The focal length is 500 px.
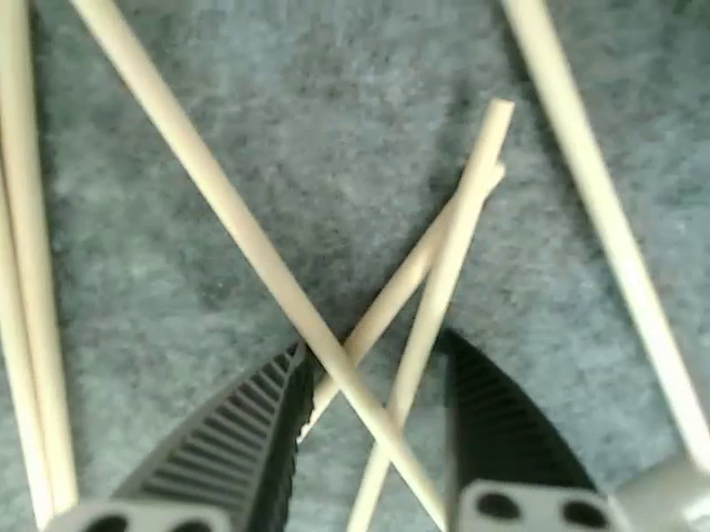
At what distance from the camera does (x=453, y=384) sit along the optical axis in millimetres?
105

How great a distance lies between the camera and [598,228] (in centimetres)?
10.9

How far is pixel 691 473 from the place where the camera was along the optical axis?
0.131 meters

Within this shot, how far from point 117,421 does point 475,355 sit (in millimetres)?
92

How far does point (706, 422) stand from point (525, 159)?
0.087 metres

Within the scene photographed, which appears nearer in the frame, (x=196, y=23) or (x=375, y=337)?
(x=196, y=23)

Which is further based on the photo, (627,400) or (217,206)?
(627,400)

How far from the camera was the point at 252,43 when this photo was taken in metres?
0.093

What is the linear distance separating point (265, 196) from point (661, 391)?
0.112m

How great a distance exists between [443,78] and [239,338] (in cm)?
7.3

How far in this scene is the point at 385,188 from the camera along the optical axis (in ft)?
0.347

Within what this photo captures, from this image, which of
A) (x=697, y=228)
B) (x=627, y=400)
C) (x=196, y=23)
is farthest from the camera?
(x=627, y=400)

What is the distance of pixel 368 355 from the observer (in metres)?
0.123

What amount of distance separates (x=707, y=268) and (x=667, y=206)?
20 mm

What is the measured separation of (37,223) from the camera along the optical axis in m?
0.104

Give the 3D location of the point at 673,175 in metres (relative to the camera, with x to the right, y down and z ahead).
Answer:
(0.068, -0.019, 0.106)

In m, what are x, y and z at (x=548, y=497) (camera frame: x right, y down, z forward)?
(0.029, 0.034, 0.074)

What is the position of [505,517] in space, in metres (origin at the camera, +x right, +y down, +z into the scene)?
(0.022, 0.036, 0.072)

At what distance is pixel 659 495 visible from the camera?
13.3 cm

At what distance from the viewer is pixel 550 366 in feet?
0.413

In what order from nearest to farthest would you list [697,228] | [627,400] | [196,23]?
[196,23] → [697,228] → [627,400]

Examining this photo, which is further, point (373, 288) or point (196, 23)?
point (373, 288)

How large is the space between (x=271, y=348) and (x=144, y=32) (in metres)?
0.071
